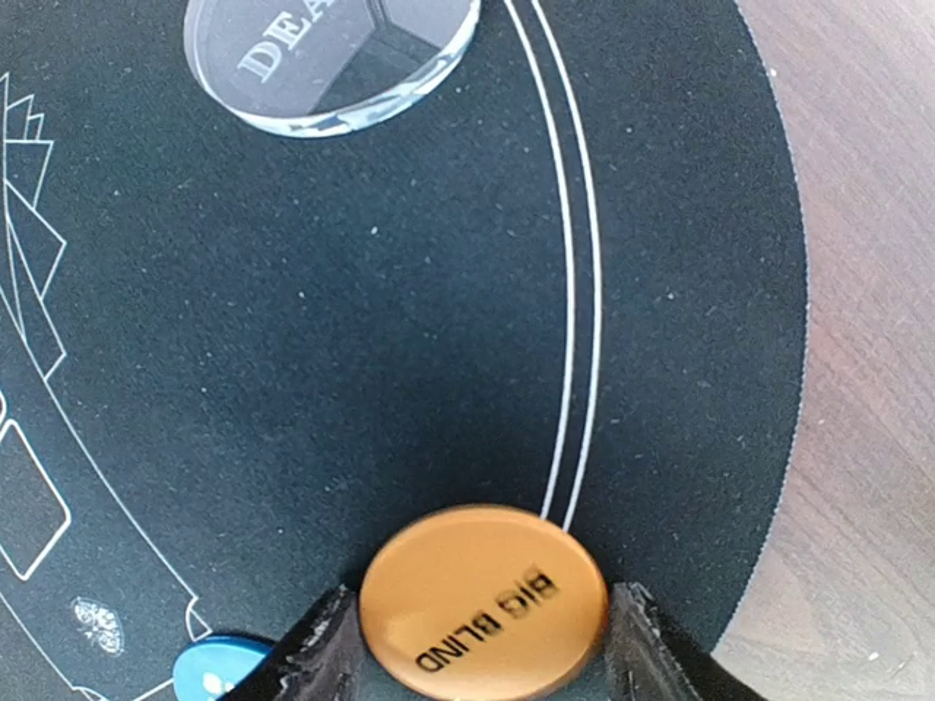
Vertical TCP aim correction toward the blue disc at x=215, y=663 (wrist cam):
Down.
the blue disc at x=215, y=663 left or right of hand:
Left.
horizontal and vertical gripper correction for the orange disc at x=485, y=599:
1 mm right and 10 mm up.
